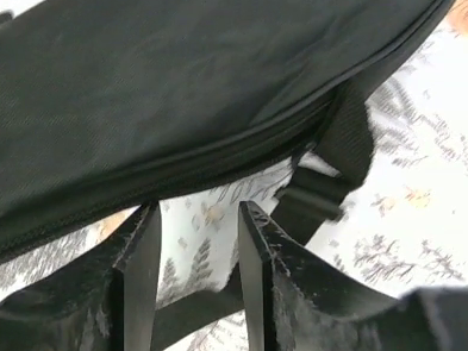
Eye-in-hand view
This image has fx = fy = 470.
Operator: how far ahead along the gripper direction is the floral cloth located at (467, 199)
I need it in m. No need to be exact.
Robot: 0.04 m
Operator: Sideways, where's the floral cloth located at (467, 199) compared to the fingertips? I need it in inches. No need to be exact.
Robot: right: 5 in
